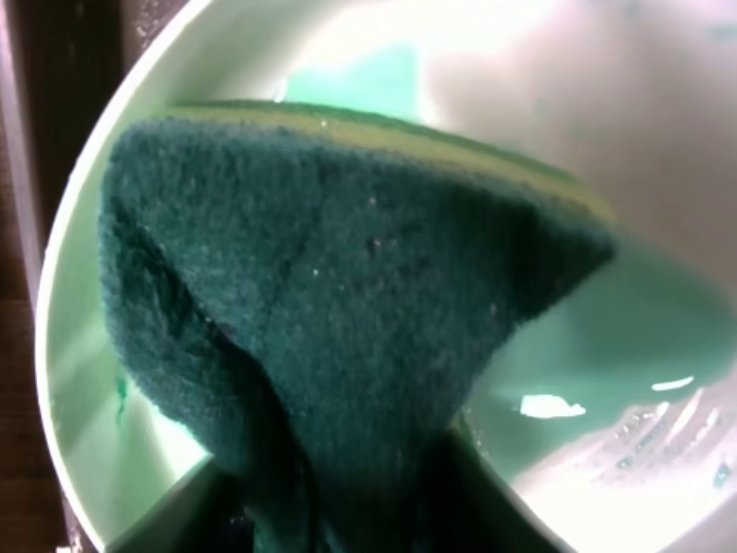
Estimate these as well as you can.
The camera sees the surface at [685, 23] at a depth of 8.4 centimeters.
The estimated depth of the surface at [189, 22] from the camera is 6.9 centimeters.
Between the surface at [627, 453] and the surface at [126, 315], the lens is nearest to the surface at [126, 315].
